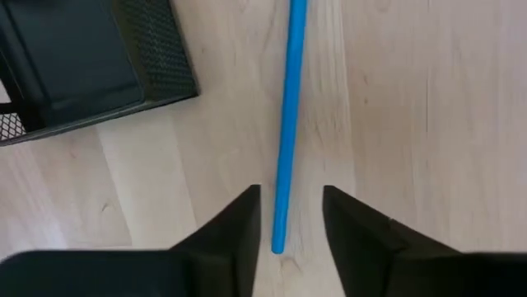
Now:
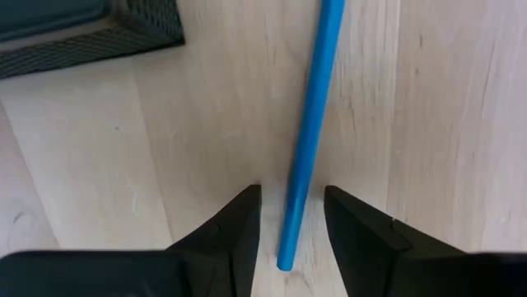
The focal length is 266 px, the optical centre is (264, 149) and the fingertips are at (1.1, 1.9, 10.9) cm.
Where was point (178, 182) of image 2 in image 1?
[201, 187]
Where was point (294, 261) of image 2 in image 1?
[285, 246]
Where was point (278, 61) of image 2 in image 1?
[259, 102]
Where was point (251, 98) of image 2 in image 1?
[245, 126]
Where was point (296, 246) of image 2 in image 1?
[286, 233]
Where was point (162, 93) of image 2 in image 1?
[188, 127]
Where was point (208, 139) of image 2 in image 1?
[219, 156]
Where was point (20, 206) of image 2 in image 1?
[105, 199]
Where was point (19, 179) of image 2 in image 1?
[106, 182]
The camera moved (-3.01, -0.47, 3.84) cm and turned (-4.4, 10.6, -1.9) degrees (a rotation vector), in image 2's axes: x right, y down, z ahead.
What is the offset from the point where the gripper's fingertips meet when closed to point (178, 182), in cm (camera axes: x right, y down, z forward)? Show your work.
Match in image 1: (201, 187)
Lens distortion: small
Corrected for the turn = (201, 187) rotated by (4.4, -10.6, 1.9) degrees = (146, 165)
Shift in x = 146 - 178 = -32 px
Pixels from centre = 146 - 264 = -118 px
Depth = (focal length * move right - pixels from centre * move ahead) / shift = (266 * (-3.01) - (-118) * 3.84) / (-32) = (-800.66 - (-453.12)) / (-32) = -347.54 / (-32) = 10.9 cm
Right of the camera = (x - centre x) * depth / focal length = (178 - 264) * 10.9 / 266 = -3.5 cm
Down from the camera = (y - centre y) * depth / focal length = (182 - 149) * 10.9 / 266 = 1.4 cm
From the fingertips = (right, down, depth) - fingertips = (-3.5, 1.4, 10.9) - (1.1, 1.9, 10.9) = (-4.6, -0.5, 0.0) cm
Between the fingers? maybe
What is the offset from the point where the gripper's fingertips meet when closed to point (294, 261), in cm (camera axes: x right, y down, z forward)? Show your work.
Match in image 1: (285, 246)
Lens distortion: small
Corrected for the turn = (285, 246) rotated by (4.4, -10.6, 1.9) degrees = (233, 224)
Shift in x = 233 - 294 = -61 px
Pixels from centre = 233 - 264 = -31 px
Depth = (focal length * move right - pixels from centre * move ahead) / shift = (266 * (-3.01) - (-31) * 3.84) / (-61) = (-800.66 - (-119.04)) / (-61) = -681.62 / (-61) = 11.2 cm
Right of the camera = (x - centre x) * depth / focal length = (294 - 264) * 11.2 / 266 = 1.3 cm
Down from the camera = (y - centre y) * depth / focal length = (261 - 149) * 11.2 / 266 = 4.7 cm
From the fingertips = (right, down, depth) - fingertips = (1.3, 4.7, 11.2) - (1.1, 1.9, 10.9) = (0.2, 2.8, 0.3) cm
Between the fingers? no
